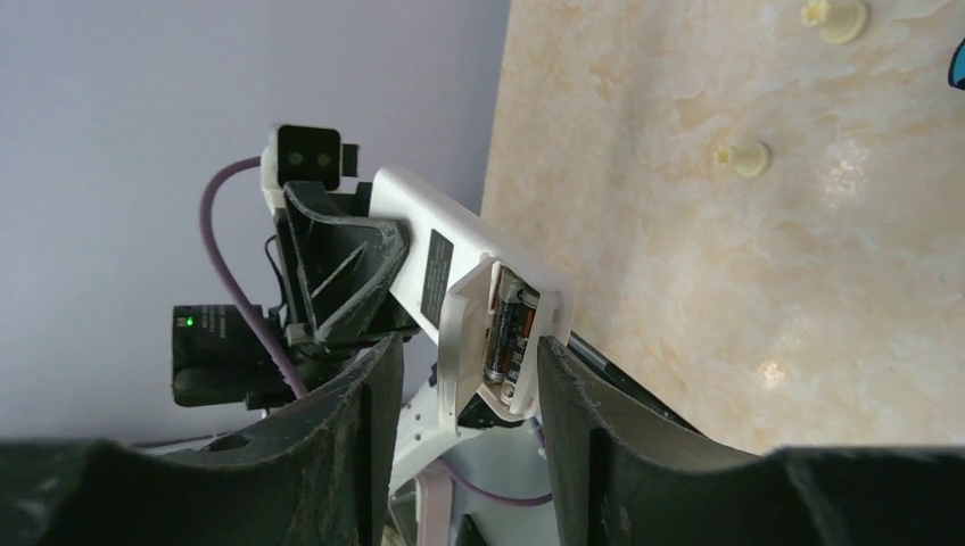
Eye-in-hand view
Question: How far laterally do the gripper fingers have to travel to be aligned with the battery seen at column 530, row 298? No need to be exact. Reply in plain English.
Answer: Maybe 2 centimetres to the right.

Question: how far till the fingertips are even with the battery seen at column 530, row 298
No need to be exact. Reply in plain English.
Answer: 1 centimetre or so.

